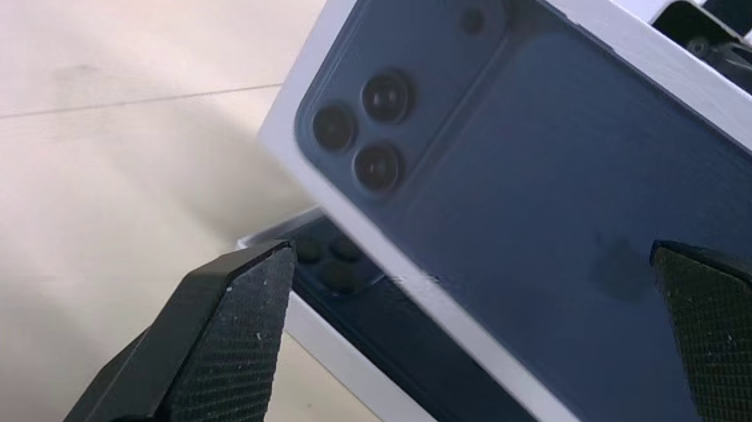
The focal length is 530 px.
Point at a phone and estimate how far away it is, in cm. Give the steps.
Location: (511, 153)
Endpoints: (488, 333), (667, 91)
Size in the image = √((667 − 488)² + (333 − 91)²) = 301 px
True size ≈ 7.5 cm
Depth = focal length × true size ÷ size in the image = 530 × 7.5 ÷ 301 = 13.2 cm
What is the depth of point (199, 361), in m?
0.064
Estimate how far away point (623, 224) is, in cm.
12.4
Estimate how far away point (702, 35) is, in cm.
19.2
